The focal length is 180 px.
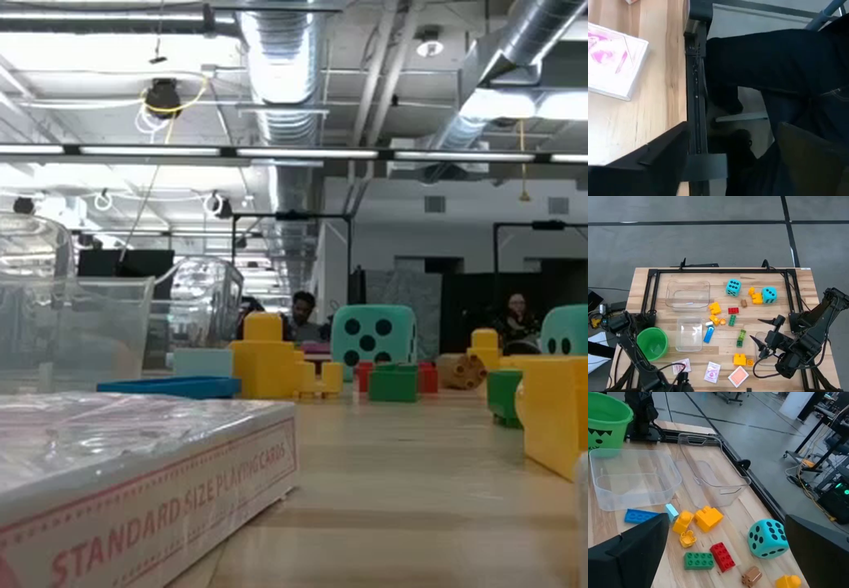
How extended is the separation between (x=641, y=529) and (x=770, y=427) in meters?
5.564

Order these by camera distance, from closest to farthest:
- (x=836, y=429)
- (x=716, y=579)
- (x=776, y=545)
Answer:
(x=716, y=579), (x=776, y=545), (x=836, y=429)

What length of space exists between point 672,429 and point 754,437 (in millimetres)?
3534

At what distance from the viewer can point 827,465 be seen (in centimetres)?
374.0

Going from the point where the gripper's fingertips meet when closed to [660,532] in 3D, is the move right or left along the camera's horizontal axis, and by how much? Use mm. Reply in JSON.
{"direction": "left", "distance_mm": 36}

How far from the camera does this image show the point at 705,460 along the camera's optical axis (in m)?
0.733

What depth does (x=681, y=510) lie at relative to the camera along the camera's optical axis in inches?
19.60

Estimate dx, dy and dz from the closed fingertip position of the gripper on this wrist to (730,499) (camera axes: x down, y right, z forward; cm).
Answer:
(1.3, 3.1, 45.1)

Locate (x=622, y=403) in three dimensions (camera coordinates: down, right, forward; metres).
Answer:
(-0.252, -0.281, 0.502)

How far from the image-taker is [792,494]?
2853 mm

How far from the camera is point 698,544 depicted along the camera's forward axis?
0.443 m

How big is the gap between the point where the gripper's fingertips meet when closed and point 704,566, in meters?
0.322

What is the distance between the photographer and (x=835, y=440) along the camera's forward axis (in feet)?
11.644

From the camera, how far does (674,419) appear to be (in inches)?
123.10

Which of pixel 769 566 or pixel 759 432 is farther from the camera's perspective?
pixel 759 432

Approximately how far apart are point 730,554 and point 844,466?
3.346 metres

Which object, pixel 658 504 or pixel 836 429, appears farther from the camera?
pixel 836 429

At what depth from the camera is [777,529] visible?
47.6 centimetres

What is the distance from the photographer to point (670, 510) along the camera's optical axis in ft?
1.445

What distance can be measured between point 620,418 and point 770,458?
3333 millimetres

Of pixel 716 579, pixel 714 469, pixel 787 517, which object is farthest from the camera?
pixel 714 469

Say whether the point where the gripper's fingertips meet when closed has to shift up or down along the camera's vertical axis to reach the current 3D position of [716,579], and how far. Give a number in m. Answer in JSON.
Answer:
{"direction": "down", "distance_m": 0.182}

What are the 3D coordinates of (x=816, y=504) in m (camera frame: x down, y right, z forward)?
(0.244, 1.597, 2.937)

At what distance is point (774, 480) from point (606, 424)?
281.3 centimetres

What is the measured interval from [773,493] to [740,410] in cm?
346.5

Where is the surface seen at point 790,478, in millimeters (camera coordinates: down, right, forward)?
(-211, 1293, 3236)

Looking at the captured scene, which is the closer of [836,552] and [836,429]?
[836,552]
